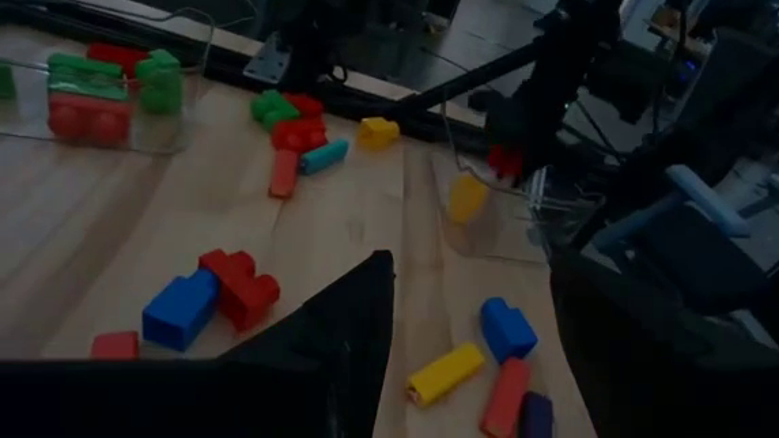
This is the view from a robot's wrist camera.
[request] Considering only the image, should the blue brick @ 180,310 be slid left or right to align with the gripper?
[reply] right
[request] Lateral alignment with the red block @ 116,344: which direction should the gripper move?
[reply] left
